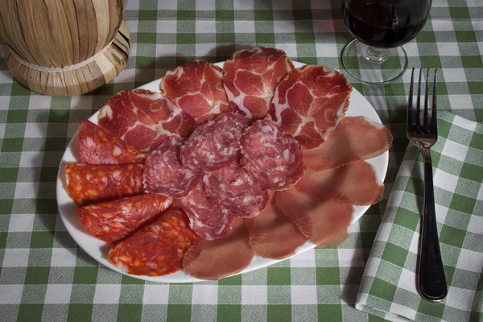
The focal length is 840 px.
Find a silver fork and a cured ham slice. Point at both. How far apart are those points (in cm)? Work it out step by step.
Silver fork: pixel (428, 220), depth: about 70.3 cm
Cured ham slice: pixel (144, 118), depth: about 74.2 cm
Gap in the image plane: about 25.7 cm
Depth gap = 74.2 - 70.3 = 3.9 cm
Straight-line distance = sqrt(gap in the image plane^2 + depth gap^2) = sqrt(25.7^2 + 3.9^2) = 26.0 cm
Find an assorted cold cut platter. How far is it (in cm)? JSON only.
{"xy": [221, 168], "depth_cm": 70.4}
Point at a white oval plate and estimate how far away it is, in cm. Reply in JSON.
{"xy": [180, 276], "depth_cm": 66.7}
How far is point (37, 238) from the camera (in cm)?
73.6
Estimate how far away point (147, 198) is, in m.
0.69
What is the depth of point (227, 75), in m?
0.76
